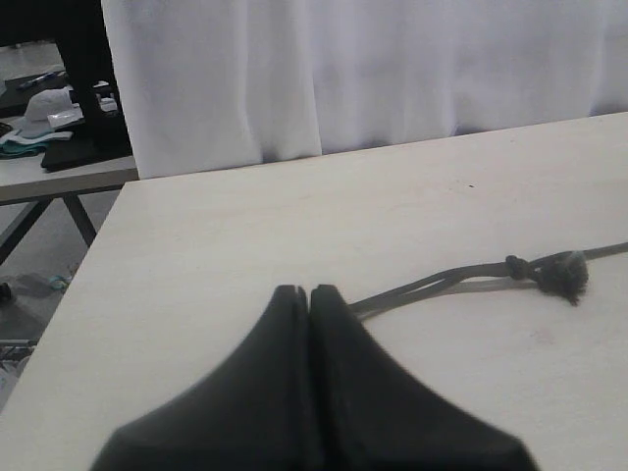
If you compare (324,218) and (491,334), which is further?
(324,218)

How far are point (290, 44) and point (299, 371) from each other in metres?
0.580

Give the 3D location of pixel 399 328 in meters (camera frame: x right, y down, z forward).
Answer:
(0.071, 0.092, 0.390)

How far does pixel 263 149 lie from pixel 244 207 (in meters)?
0.133

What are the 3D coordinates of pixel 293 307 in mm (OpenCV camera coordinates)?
(-4, 19, 99)

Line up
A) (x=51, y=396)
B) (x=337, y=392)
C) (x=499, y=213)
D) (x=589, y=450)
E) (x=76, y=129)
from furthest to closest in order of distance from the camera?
(x=76, y=129) → (x=499, y=213) → (x=51, y=396) → (x=589, y=450) → (x=337, y=392)

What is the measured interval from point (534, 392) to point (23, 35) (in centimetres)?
87.2

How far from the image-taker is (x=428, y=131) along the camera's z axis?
70.5cm

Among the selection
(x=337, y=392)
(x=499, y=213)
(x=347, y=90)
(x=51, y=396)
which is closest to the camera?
(x=337, y=392)

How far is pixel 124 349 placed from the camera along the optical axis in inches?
15.96

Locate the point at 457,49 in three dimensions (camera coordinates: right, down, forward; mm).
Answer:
(194, -219, 647)

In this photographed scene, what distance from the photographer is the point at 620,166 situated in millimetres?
577

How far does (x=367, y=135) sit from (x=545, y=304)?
14.69 inches

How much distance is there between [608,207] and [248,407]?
0.543m

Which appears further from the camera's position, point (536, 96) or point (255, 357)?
point (536, 96)

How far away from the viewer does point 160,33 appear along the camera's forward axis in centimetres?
58.9

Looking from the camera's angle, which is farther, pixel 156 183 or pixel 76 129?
pixel 76 129

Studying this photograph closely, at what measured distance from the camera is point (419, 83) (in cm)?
66.4

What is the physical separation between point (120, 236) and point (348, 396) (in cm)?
55.0

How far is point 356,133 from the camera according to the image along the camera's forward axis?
2.285 feet

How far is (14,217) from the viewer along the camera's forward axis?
1302 mm

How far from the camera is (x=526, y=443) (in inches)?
11.67

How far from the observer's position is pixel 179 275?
1.605 feet
